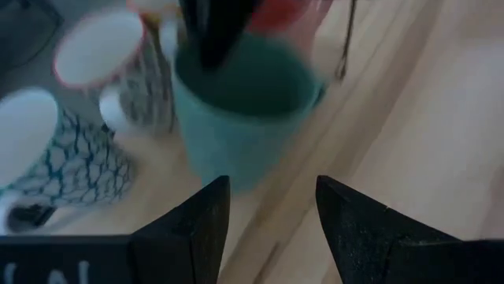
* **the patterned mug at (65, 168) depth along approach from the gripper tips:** 0.07m
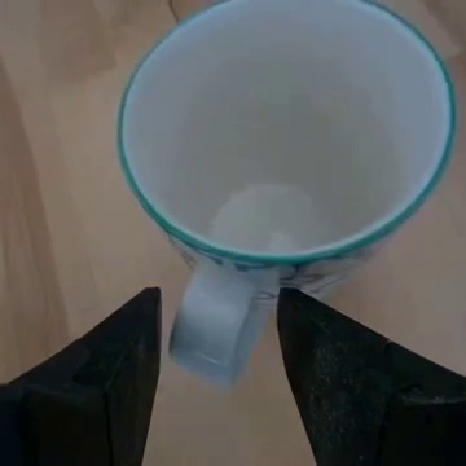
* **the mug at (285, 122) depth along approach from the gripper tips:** 0.06m
